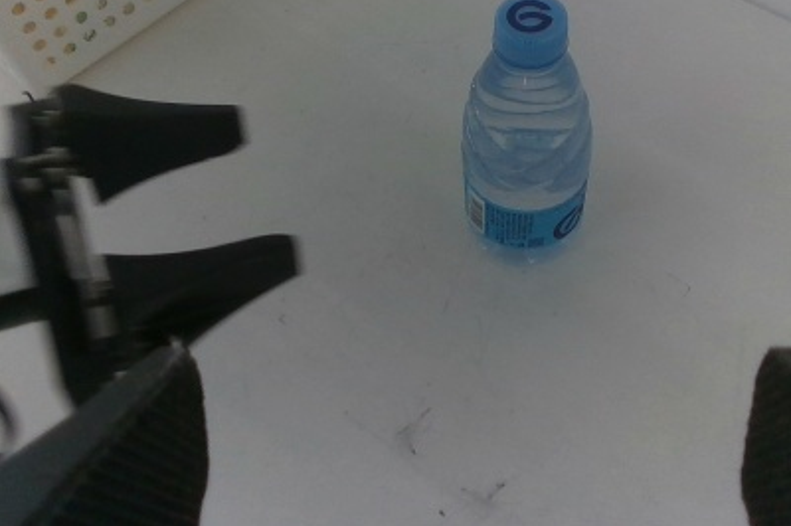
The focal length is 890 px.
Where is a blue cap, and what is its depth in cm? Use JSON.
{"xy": [530, 20], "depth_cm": 40.1}
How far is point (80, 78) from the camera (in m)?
0.60
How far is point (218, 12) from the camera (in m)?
0.63
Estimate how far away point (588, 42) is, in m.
0.60
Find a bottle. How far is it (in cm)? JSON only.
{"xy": [527, 119], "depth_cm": 42.2}
